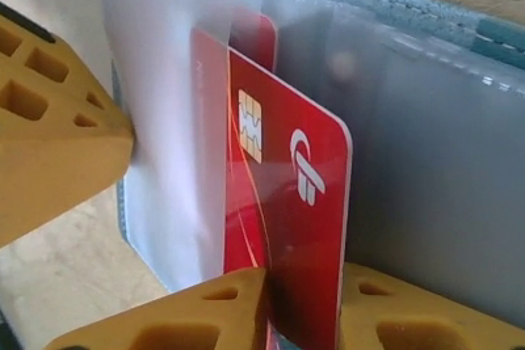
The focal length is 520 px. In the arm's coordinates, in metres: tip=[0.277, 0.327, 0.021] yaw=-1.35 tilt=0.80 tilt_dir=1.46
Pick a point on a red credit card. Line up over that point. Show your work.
Red credit card: at (295, 185)
Going straight down, the gripper lands at: (301, 289)
Offset right in the image ≈ 0.007 m
Offset up in the image ≈ 0.025 m
Image right, in the arm's axes = (cos(yaw), sin(yaw)) = (cos(-1.35), sin(-1.35)) = (0.219, -0.976)
Image up, in the arm's axes = (-sin(yaw), cos(yaw)) = (0.976, 0.219)
Move = offset right × image right + offset up × image up = 0.007 × (0.219, -0.976) + 0.025 × (0.976, 0.219) = (0.026, -0.001) m
New position = tip + move = (0.277, 0.327) + (0.026, -0.001) = (0.303, 0.326) m
Distance to move = √(0.026² + (-0.001)²) = 0.026 m
Lined up before moving (within 0.02 m)? 0.026 ≥ 0.02, so no
